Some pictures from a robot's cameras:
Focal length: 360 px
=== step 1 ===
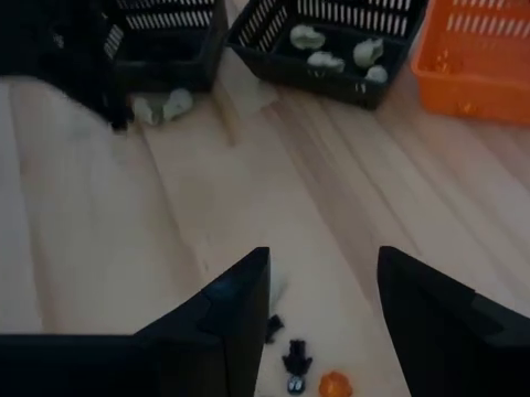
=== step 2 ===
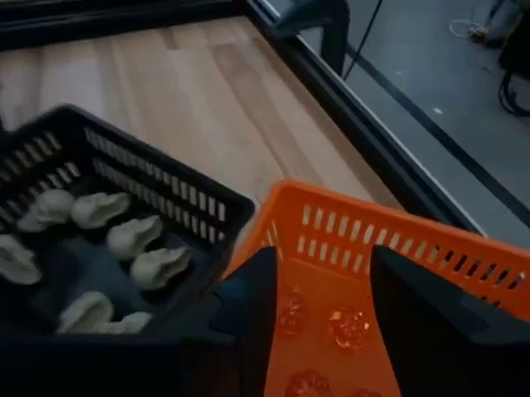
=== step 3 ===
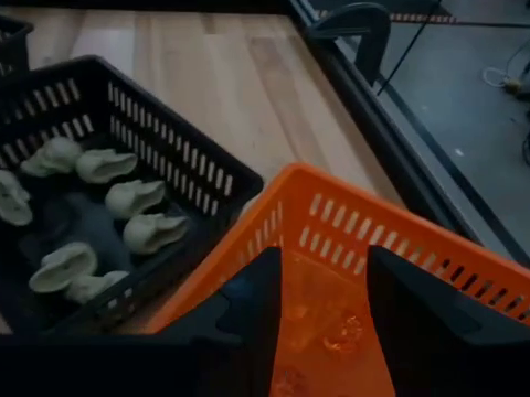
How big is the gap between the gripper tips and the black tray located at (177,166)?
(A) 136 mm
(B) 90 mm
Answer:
(A)
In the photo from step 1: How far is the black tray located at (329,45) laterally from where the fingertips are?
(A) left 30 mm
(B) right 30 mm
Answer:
(B)
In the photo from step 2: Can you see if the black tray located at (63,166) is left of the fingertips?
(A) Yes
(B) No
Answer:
(A)
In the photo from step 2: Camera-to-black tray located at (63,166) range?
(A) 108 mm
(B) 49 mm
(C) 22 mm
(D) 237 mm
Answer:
(D)
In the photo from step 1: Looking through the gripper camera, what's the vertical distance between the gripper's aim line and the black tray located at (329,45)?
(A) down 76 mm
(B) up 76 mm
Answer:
(B)
